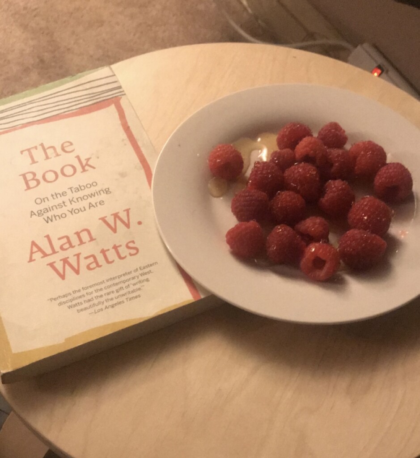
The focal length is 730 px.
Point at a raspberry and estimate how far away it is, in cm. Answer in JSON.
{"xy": [361, 248], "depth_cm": 42.7}
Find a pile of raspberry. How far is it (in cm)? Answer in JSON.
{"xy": [311, 196], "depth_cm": 46.0}
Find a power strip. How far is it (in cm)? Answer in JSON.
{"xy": [379, 67], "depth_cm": 71.9}
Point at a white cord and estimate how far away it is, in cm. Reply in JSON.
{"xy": [288, 45], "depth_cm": 81.3}
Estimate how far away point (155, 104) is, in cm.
51.2
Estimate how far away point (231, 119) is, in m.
0.496
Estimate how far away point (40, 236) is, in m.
0.442
